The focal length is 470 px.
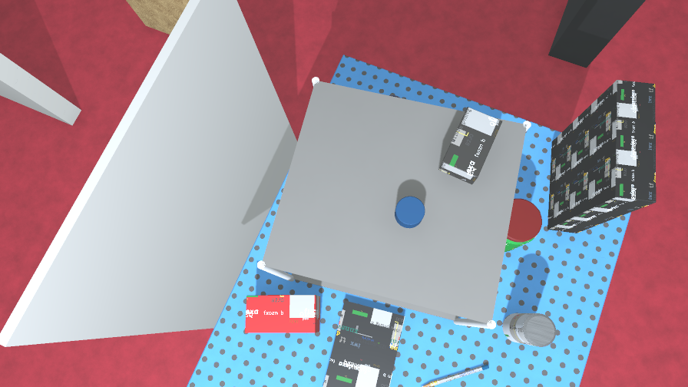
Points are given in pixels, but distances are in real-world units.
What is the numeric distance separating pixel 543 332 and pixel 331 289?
389mm

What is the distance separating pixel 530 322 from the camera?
2.536ft

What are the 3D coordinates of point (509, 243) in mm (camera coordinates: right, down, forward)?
(293, 89, 838)

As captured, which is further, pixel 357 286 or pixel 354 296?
pixel 354 296

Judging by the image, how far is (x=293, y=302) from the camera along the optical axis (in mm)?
853

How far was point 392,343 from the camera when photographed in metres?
0.89

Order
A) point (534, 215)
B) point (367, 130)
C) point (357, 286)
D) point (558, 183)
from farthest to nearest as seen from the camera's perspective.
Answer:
point (558, 183) → point (534, 215) → point (367, 130) → point (357, 286)

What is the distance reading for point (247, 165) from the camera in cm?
149.9

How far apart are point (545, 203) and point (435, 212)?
383 mm

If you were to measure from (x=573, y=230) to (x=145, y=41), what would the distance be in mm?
1998

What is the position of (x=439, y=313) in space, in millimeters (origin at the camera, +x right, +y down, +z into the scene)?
(182, 229, 901)

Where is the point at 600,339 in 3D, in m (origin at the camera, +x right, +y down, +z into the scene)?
(0.949, 0.540, 1.747)

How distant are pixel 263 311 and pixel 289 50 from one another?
1.53 m

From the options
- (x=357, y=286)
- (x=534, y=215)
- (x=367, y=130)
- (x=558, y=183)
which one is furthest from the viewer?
(x=558, y=183)

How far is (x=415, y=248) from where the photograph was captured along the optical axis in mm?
676

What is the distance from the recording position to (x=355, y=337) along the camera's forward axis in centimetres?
89.5

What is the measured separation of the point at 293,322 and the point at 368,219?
27.7 centimetres

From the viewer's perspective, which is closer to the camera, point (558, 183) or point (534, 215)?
point (534, 215)

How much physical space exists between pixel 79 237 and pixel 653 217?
6.411ft

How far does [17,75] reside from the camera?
173.1 cm

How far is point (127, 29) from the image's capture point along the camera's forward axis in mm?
2189

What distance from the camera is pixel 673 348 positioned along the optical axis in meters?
1.73
